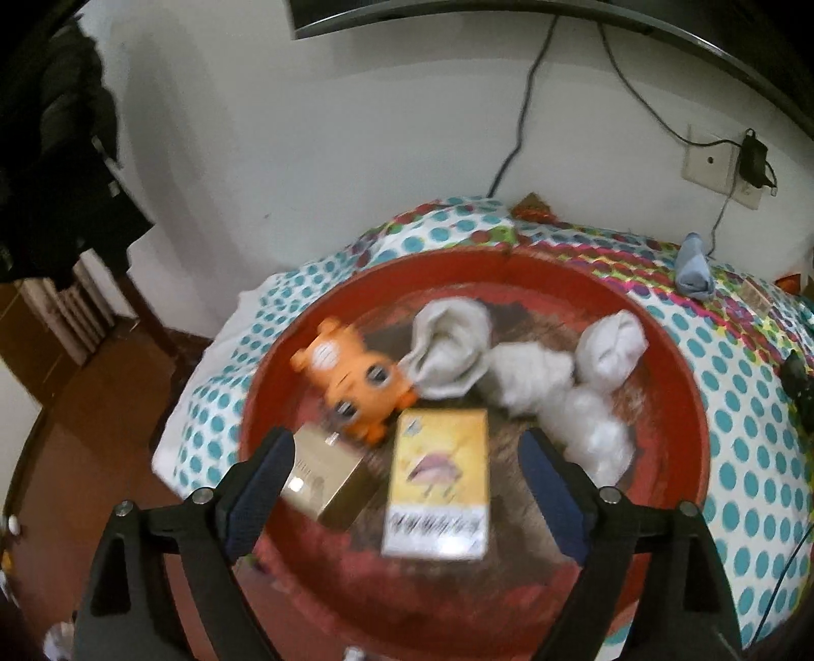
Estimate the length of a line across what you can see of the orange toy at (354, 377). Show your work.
Physical span ≈ 4.7 cm
Edges: (328, 406), (377, 352)
Span in the image = √((377 - 328)² + (406 - 352)²) = 73 px
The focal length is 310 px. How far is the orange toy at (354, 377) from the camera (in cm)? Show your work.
Distance from the camera = focal length × physical span / span in the image = 310 × 4.7 / 73 = 20.0 cm
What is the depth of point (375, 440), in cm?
19.3
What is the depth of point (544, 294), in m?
0.280
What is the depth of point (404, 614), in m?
0.123
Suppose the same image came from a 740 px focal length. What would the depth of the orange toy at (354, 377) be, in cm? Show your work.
Distance from the camera = focal length × physical span / span in the image = 740 × 4.7 / 73 = 47.6 cm
